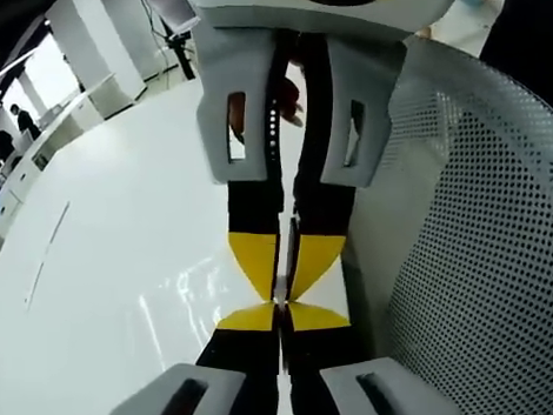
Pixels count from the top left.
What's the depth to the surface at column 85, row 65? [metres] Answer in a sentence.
Along the camera's viewing axis, the surface at column 85, row 65 is 2.752 m out.
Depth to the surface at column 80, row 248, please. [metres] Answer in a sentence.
The surface at column 80, row 248 is at a depth of 0.336 m.
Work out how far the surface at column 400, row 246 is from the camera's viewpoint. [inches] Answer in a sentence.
Relative to the camera, the surface at column 400, row 246 sits at a depth of 7.8 in.
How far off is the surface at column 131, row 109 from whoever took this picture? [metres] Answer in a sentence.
The distance between the lens and the surface at column 131, row 109 is 0.723 m.
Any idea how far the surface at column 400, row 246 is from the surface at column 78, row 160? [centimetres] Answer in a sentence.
The surface at column 78, row 160 lies at a distance from the surface at column 400, row 246 of about 89.3 cm.
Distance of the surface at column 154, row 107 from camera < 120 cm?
yes
